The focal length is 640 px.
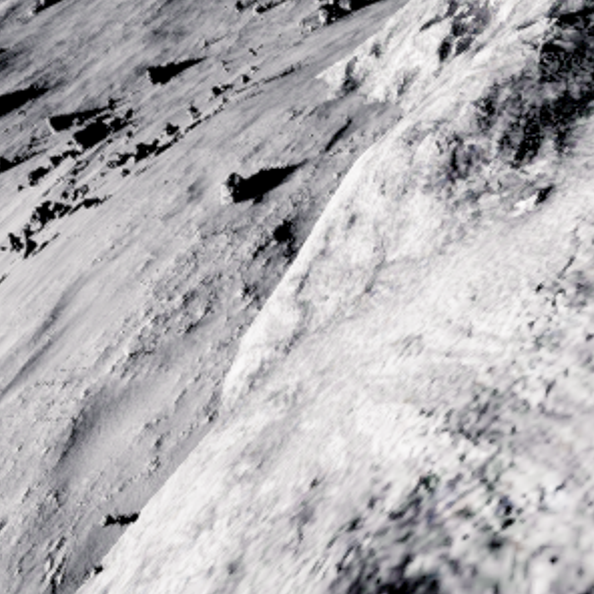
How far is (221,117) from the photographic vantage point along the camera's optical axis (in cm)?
1404

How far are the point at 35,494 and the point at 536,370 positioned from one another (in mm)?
3760

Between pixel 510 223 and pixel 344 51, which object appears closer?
pixel 510 223

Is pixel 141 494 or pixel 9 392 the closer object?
pixel 141 494

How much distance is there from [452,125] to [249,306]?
203cm

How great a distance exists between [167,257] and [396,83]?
335 cm

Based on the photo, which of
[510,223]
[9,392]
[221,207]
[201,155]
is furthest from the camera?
[201,155]

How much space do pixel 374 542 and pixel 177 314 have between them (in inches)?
163

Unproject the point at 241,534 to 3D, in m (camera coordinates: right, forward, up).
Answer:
(-0.16, 2.30, -0.78)

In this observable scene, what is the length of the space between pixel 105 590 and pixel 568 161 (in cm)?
278

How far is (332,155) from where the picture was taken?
6.96 meters

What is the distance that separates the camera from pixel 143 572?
272 centimetres

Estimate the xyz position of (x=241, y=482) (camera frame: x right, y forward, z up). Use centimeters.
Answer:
(-19, 273, -73)

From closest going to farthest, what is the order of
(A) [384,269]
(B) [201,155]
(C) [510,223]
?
(C) [510,223] → (A) [384,269] → (B) [201,155]

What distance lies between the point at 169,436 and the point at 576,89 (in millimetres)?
3135

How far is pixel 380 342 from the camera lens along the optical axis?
2.84 metres

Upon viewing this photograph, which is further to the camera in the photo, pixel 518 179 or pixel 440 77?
pixel 440 77

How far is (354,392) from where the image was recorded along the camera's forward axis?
8.46ft

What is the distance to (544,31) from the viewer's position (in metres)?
3.83

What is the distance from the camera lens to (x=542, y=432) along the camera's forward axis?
1569 millimetres

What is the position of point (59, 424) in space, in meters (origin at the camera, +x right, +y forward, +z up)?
(-1.68, 5.32, -0.91)

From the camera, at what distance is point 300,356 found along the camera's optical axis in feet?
11.6

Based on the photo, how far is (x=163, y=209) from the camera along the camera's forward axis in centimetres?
947
